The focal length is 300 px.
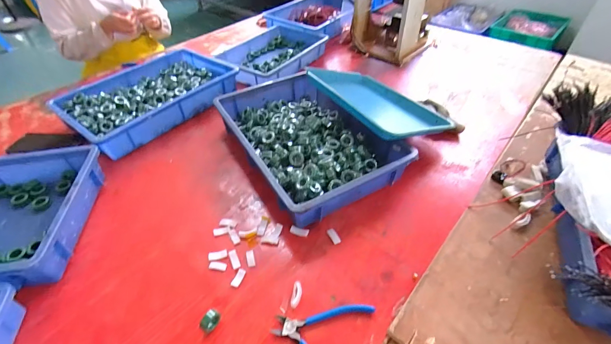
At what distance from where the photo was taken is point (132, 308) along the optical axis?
46.3 centimetres

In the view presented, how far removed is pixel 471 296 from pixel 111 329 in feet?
1.781

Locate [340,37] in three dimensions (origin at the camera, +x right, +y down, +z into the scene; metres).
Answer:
(0.140, -0.541, 1.197)

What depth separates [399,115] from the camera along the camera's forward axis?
0.769m

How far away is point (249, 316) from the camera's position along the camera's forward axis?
44.7 cm

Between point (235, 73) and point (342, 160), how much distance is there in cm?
47.5

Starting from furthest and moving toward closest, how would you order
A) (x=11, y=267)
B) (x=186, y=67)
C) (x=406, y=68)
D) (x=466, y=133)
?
(x=406, y=68) → (x=186, y=67) → (x=466, y=133) → (x=11, y=267)

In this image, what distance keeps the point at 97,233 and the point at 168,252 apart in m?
0.161

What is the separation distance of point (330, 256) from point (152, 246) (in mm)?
328

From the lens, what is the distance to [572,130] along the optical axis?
0.611 m

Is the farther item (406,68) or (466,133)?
(406,68)

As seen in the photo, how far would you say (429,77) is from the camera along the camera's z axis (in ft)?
3.302

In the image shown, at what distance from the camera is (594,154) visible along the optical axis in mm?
498

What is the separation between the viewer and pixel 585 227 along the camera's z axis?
44.6cm

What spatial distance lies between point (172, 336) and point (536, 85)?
1.135m

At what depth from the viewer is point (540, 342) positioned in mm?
408

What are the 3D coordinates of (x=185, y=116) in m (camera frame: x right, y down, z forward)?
(-0.328, -0.153, 0.816)

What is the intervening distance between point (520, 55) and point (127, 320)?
1360mm

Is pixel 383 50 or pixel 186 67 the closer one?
pixel 186 67

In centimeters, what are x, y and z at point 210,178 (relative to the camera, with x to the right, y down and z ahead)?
(-21.2, 1.5, 66.1)

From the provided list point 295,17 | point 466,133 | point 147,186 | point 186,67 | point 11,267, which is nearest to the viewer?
point 11,267

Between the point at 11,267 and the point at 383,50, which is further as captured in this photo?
the point at 383,50

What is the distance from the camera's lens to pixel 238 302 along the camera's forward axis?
0.465 metres
